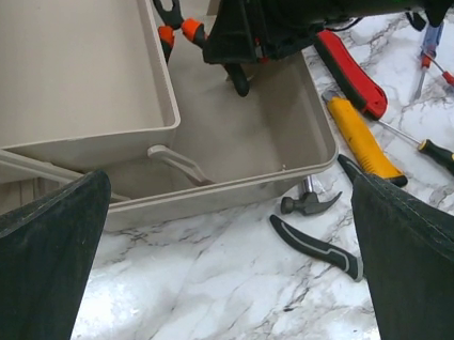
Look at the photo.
If we only count the gripper's forward direction, how far is the toolbox at (34, 61) from the fingertips? Answer in centimetres. Return JSON.
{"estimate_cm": 13.6}
Figure out whether the toolbox at (34, 61) lies left or right of the hand. Return JSON.
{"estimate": "left"}
